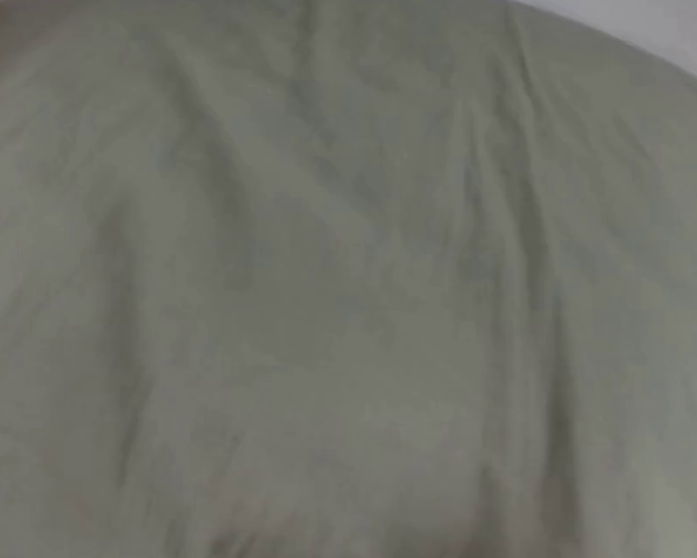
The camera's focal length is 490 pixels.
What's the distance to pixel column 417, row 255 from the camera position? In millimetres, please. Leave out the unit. 210
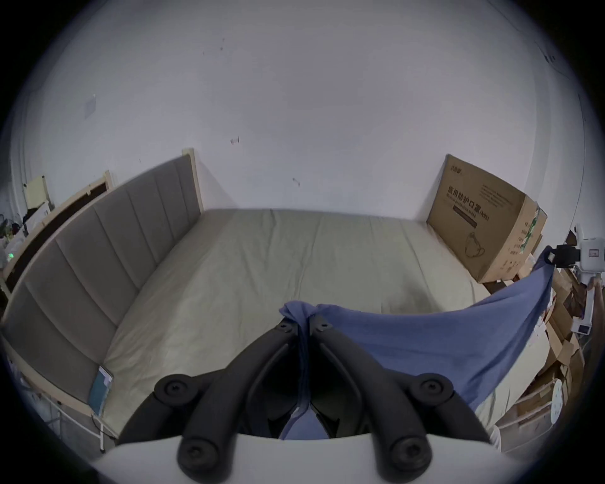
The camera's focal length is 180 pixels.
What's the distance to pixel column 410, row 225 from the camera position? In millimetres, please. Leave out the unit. 979
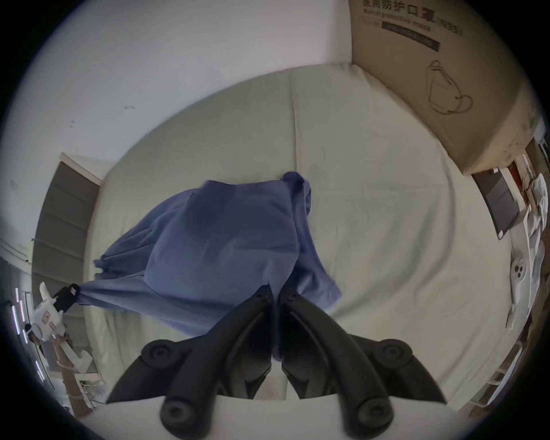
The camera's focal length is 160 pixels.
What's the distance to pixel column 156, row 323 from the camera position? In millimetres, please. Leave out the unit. 220
